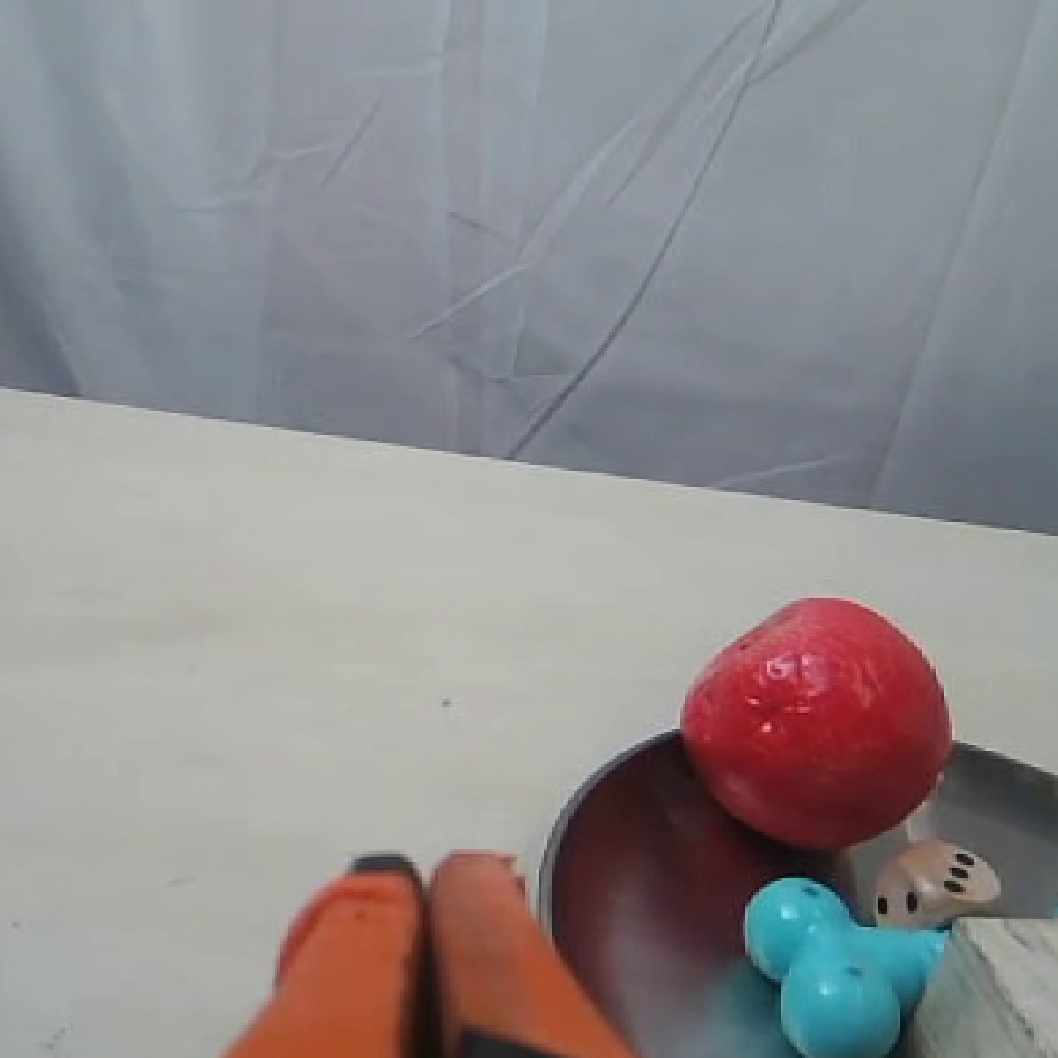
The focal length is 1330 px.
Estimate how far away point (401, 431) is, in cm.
84.2
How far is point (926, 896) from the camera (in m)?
0.402
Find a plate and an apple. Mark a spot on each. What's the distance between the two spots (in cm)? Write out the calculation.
Plate: pixel (648, 882), depth: about 42.2 cm
Apple: pixel (817, 732), depth: about 41.2 cm
Offset in the image plane: about 6.9 cm
Depth offset = 42.2 - 41.2 = 1.0 cm
Total distance = sqrt(offset in the image plane^2 + depth offset^2) = sqrt(6.9^2 + 1.0^2) = 7.0 cm
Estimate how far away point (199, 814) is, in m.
0.421
